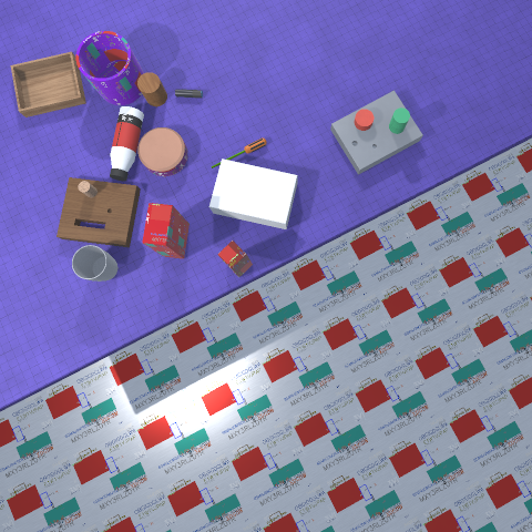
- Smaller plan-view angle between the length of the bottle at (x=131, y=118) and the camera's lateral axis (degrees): 81
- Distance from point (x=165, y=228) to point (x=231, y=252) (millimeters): 108
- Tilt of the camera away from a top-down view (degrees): 10
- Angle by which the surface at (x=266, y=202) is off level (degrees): 0
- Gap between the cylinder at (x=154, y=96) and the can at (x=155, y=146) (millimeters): 59
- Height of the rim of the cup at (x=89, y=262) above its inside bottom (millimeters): 65
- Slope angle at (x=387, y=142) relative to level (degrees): 0
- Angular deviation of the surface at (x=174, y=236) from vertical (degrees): 0
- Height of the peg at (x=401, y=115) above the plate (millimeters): 43
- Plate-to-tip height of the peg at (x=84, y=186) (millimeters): 31
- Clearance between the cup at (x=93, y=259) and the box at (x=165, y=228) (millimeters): 77
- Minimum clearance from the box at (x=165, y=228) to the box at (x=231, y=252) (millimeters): 78
